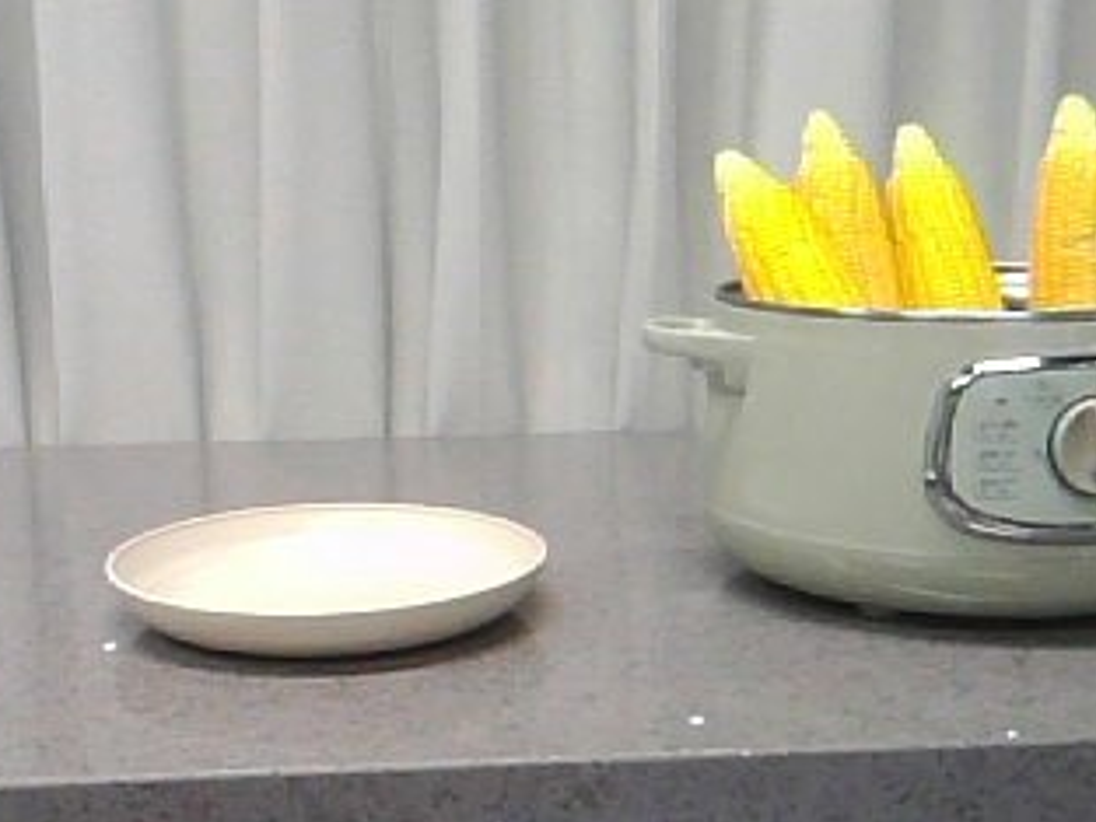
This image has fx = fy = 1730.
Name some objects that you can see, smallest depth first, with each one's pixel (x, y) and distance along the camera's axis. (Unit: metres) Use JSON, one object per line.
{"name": "yellow corn cob", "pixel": [782, 257], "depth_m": 0.793}
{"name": "beige shallow bowl", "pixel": [292, 578], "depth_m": 0.795}
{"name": "yellow corn cob", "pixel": [842, 194], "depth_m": 0.837}
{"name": "yellow corn cob", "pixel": [947, 260], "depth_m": 0.838}

